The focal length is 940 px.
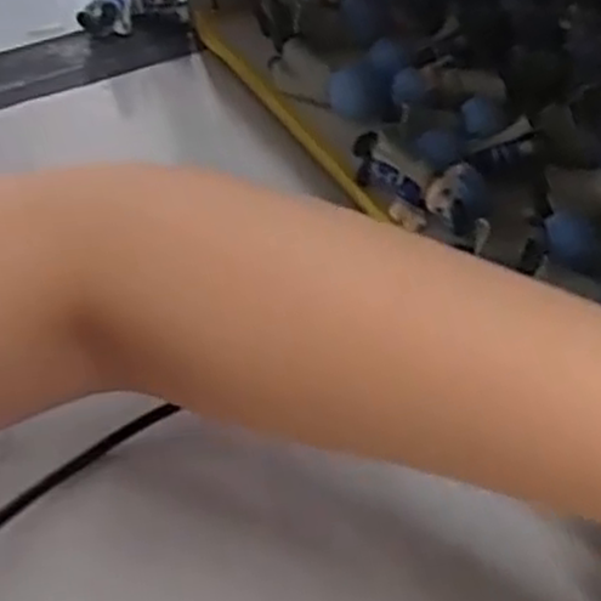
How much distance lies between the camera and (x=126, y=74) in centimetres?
52.7

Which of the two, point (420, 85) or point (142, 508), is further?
point (420, 85)

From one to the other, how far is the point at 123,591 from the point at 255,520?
0.051 m

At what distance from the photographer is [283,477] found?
34.9 cm

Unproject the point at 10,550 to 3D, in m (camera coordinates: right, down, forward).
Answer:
(-0.101, 0.086, 0.335)

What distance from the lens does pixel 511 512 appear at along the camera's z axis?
332mm

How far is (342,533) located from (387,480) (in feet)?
0.080

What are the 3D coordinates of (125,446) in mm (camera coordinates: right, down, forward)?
(-66, 55, 360)

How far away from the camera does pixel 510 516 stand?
13.06 inches

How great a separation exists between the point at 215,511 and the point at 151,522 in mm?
23

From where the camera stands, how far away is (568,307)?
241mm

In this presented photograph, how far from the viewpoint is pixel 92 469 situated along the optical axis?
1.165 ft

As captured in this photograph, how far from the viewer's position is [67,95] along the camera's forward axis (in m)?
0.523

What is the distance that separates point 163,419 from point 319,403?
0.133 m

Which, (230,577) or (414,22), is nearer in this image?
(230,577)

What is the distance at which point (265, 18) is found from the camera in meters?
0.511

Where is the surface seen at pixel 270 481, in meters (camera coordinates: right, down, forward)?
(-0.011, 0.065, 0.349)

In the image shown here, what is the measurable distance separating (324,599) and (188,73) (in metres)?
0.318

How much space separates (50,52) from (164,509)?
1.019ft

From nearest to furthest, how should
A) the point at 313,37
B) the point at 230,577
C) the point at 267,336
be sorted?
the point at 267,336
the point at 230,577
the point at 313,37

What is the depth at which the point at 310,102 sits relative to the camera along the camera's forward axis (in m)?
0.478

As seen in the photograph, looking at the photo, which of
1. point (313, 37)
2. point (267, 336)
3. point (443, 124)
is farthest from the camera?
point (313, 37)

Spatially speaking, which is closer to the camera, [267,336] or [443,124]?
[267,336]
